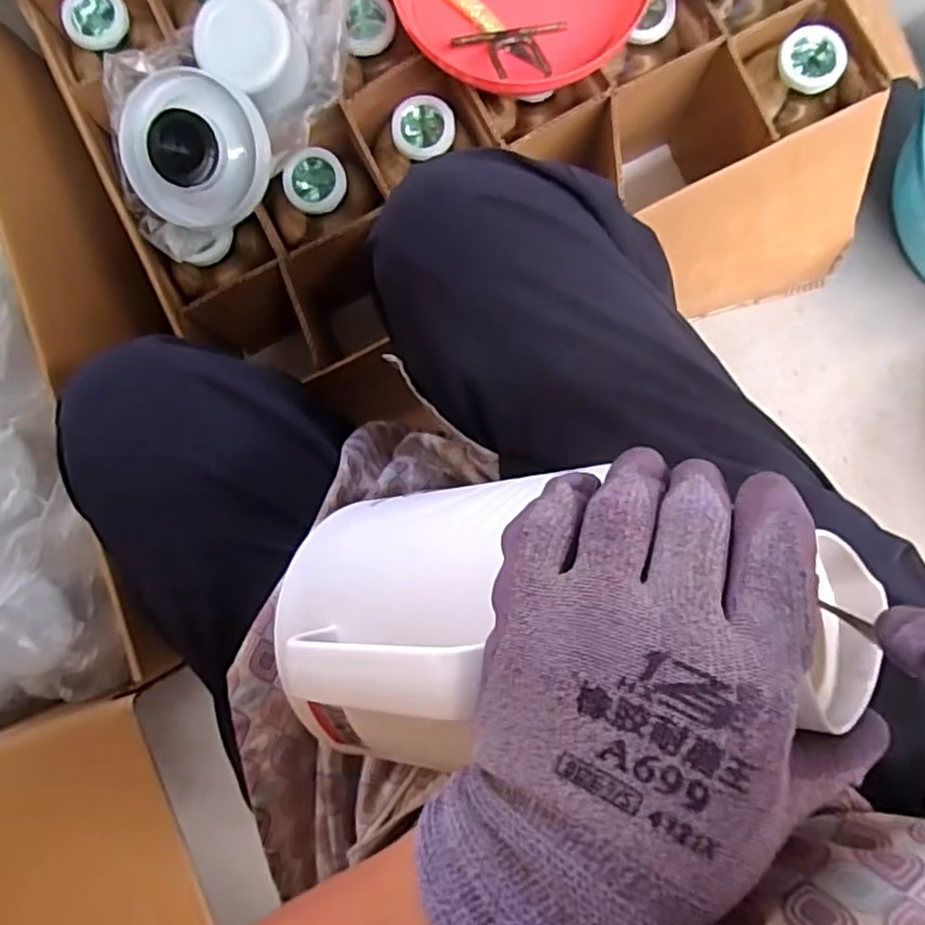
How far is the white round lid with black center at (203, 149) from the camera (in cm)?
58.0
